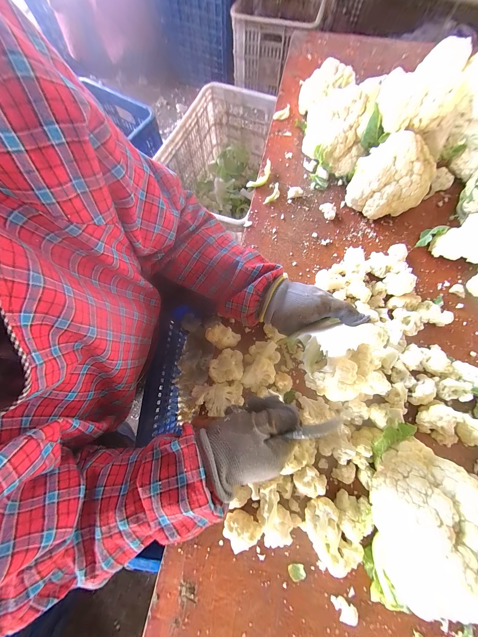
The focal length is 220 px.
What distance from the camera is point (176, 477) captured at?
0.20 m

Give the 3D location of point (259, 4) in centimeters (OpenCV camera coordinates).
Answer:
(10.0, -153.5, 108.6)

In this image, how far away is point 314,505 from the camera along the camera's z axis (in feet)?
1.02

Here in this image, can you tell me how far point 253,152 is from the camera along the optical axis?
90.6cm

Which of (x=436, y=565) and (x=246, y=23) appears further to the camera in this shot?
(x=246, y=23)

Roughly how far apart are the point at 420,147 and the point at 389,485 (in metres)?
0.58

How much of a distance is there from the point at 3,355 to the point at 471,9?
1618mm

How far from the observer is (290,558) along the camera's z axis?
0.31 m

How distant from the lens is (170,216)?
0.27m

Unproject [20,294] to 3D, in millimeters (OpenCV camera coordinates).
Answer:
(-143, -16, 145)

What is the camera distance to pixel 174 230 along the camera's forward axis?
279 mm

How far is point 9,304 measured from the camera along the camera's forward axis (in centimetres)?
14.0

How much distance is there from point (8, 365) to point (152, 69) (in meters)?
1.76

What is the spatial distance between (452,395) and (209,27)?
158.9 centimetres

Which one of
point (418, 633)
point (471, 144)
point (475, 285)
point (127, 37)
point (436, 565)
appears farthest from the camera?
point (127, 37)

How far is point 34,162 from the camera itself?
13.4 cm

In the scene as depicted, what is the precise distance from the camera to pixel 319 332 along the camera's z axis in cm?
27.2

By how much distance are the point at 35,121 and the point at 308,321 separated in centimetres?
28.3

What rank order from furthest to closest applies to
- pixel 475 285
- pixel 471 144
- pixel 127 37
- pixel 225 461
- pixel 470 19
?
1. pixel 127 37
2. pixel 470 19
3. pixel 471 144
4. pixel 475 285
5. pixel 225 461

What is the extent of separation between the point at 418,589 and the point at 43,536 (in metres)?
0.39

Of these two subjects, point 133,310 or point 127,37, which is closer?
point 133,310

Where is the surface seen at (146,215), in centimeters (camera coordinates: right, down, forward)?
(-10.4, -11.5, 24.8)
